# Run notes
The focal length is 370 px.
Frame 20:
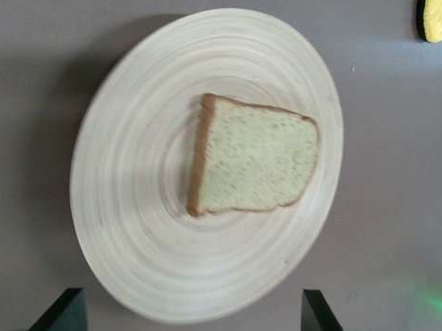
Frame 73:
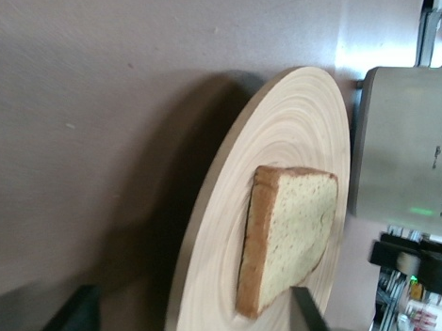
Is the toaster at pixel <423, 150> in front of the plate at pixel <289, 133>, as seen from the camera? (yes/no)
no
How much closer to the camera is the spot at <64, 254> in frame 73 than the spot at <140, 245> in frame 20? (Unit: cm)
17.8 centimeters
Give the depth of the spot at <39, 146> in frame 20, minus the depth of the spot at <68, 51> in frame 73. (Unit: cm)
14.3 centimeters
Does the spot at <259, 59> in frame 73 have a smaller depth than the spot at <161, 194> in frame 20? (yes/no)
yes
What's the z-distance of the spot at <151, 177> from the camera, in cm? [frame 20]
around 33.3 centimeters
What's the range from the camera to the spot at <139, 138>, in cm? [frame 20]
around 31.0 centimeters
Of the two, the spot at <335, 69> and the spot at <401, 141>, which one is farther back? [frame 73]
the spot at <401, 141>
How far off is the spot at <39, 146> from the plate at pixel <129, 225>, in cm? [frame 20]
around 10.0 centimeters
